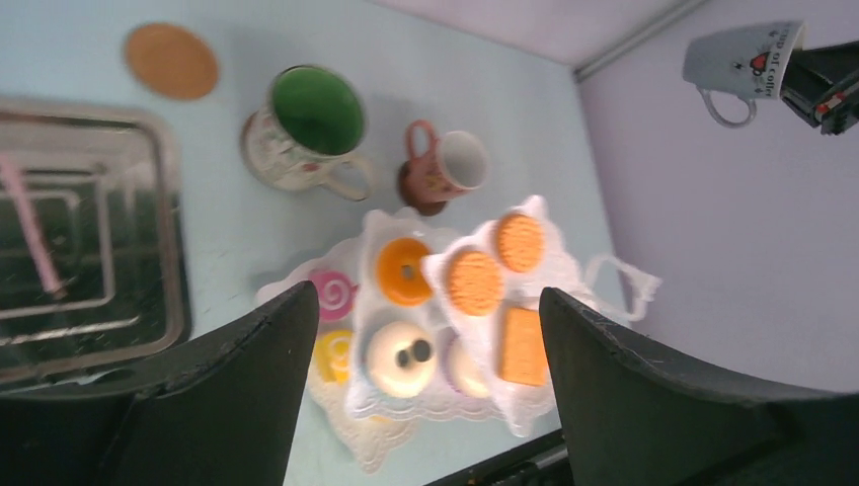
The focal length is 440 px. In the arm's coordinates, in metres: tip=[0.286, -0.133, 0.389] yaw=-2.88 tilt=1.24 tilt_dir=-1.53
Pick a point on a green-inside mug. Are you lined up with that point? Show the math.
Green-inside mug: at (305, 129)
Where the gripper would land, going straight down: (229, 349)
Offset right in the picture: about 0.045 m
Offset up in the picture: about 0.254 m
Picture right, in the arm's axes = (cos(yaw), sin(yaw)) = (cos(-2.88), sin(-2.88)) = (-0.966, -0.259)
Picture up, in the arm's axes = (-sin(yaw), cos(yaw)) = (0.259, -0.966)
Move = offset right * picture right + offset up * picture up = 0.045 * (-0.966, -0.259) + 0.254 * (0.259, -0.966) = (0.022, -0.257) m
Target = tip + move = (0.286, -0.133) + (0.022, -0.257) = (0.308, -0.390) m
Length of the move = sqrt(0.022^2 + (-0.257)^2) = 0.258 m
Lined up (within 0.02 m)? 0.258 >= 0.02, so no
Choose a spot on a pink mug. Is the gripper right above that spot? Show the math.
Pink mug: at (446, 174)
Where the gripper would land, going straight down: (229, 349)
Offset right in the picture: about 0.205 m
Offset up in the picture: about 0.211 m
Picture right, in the arm's axes = (cos(yaw), sin(yaw)) = (cos(-2.88), sin(-2.88)) = (-0.966, -0.259)
Picture up, in the arm's axes = (-sin(yaw), cos(yaw)) = (0.259, -0.966)
Move = offset right * picture right + offset up * picture up = 0.205 * (-0.966, -0.259) + 0.211 * (0.259, -0.966) = (-0.143, -0.257) m
Target = tip + move = (0.286, -0.133) + (-0.143, -0.257) = (0.143, -0.390) m
Length of the move = sqrt((-0.143)^2 + (-0.257)^2) = 0.294 m
Lined up (within 0.02 m)? 0.294 >= 0.02, so no
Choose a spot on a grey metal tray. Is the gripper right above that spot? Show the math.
Grey metal tray: at (96, 154)
Where the gripper would land, going straight down: (229, 349)
Offset right in the picture: about -0.146 m
Offset up in the picture: about 0.184 m
Picture right, in the arm's axes = (cos(yaw), sin(yaw)) = (cos(-2.88), sin(-2.88)) = (-0.966, -0.259)
Picture up, in the arm's axes = (-sin(yaw), cos(yaw)) = (0.259, -0.966)
Move = offset right * picture right + offset up * picture up = -0.146 * (-0.966, -0.259) + 0.184 * (0.259, -0.966) = (0.189, -0.140) m
Target = tip + move = (0.286, -0.133) + (0.189, -0.140) = (0.475, -0.273) m
Length of the move = sqrt(0.189^2 + (-0.140)^2) = 0.235 m
Lined up (within 0.02 m)? 0.235 >= 0.02, so no
